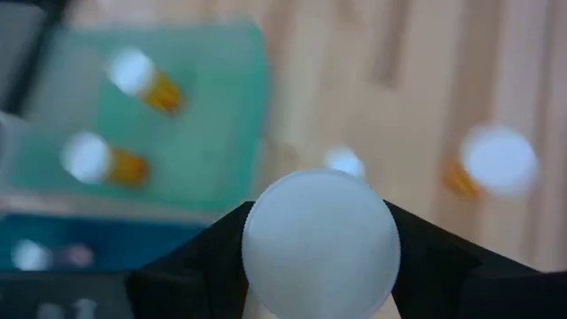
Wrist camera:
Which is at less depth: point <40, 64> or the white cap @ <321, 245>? The white cap @ <321, 245>.
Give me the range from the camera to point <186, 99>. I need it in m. 0.357 meters.
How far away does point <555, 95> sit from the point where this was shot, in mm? 267 millimeters.
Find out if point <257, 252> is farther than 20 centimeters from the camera No.
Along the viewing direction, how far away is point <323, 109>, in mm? 314 millimeters.
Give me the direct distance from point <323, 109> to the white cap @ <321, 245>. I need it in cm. 25.0 centimeters.
